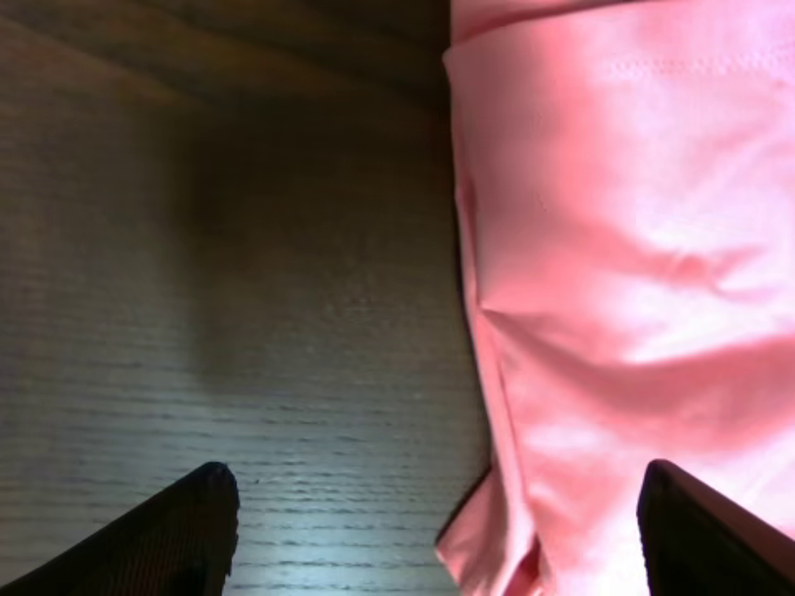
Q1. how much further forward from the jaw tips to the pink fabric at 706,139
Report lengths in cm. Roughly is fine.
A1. Moving straight along its axis, the tool tip reaches the level of the pink fabric at 706,139 after 9cm.

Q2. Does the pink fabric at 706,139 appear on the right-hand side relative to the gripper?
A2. Yes.

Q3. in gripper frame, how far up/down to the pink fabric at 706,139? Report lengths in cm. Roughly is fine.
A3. The TCP, moving up or down in the tool frame to center on the pink fabric at 706,139, needs to go 5cm up.

